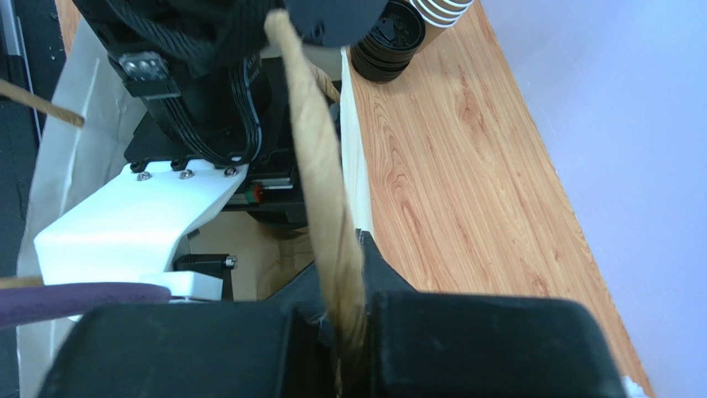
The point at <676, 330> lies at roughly 542 millimeters from the camera.
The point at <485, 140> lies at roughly 609 millimeters from the camera.
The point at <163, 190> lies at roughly 143 millimeters from the camera.
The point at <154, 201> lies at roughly 137 millimeters from the camera.
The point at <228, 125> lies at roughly 153 millimeters from the camera.
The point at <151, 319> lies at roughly 33 millimeters from the camera.
